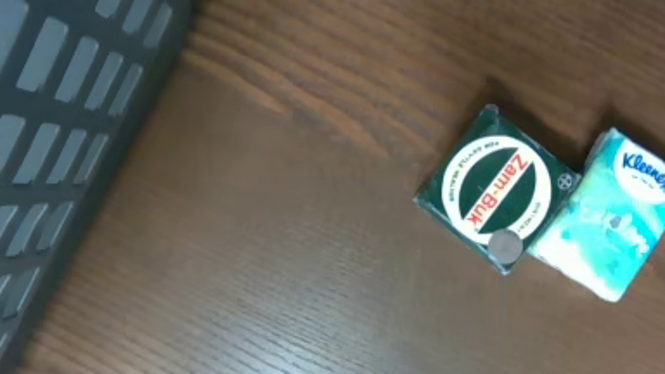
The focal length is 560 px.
At its longest, the teal tissue pack located at (598, 241) measures roughly 73 millimetres.
The green tin located at (497, 189) is roughly 59 millimetres across.
Measured point to point, the teal tissue pack located at (598, 241) and the green tin located at (497, 189) are 56 millimetres apart.
For the teal tissue pack located at (598, 241), the width is 47 millimetres.
Seen from the camera, the teal tissue pack located at (598, 241) lies at a depth of 280 millimetres.
